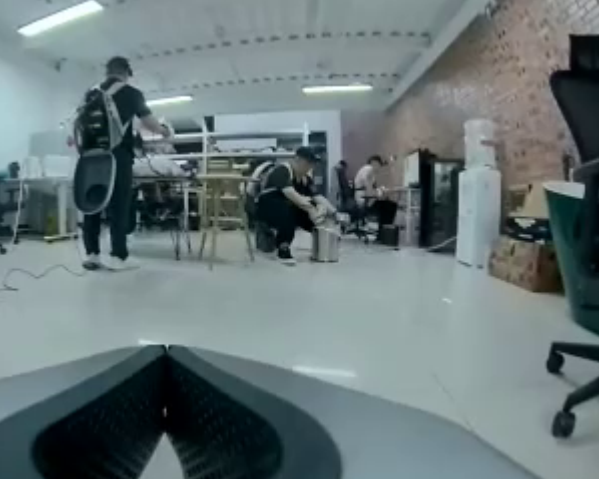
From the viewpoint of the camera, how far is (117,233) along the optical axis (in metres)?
1.857

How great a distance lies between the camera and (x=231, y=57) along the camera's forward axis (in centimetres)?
403.6

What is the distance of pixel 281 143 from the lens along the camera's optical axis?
219.65 inches

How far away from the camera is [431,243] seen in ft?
12.156

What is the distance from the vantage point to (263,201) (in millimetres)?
2936

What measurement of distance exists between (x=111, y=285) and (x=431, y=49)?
4.689m

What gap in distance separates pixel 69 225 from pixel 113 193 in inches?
72.57

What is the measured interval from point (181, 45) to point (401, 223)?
4.057 m

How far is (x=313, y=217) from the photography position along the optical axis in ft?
9.334

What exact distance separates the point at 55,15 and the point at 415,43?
461.0 cm

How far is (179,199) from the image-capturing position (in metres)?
4.806

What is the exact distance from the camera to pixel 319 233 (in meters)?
2.811

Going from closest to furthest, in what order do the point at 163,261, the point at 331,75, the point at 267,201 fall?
1. the point at 163,261
2. the point at 267,201
3. the point at 331,75

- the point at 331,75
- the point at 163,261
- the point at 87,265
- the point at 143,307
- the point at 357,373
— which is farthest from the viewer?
the point at 331,75

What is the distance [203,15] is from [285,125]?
2.718m

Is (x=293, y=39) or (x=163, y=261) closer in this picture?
(x=163, y=261)

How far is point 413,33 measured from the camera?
3.883 meters

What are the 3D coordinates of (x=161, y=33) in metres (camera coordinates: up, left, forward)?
(2.838, 1.656, 3.256)

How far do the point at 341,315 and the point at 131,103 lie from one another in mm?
1848

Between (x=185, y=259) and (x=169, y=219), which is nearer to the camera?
(x=185, y=259)

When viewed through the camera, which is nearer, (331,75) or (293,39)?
(293,39)

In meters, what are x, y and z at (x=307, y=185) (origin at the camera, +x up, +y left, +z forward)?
(0.526, -0.090, 3.062)

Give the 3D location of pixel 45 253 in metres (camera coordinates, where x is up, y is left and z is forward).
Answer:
(-0.181, 2.175, 2.012)
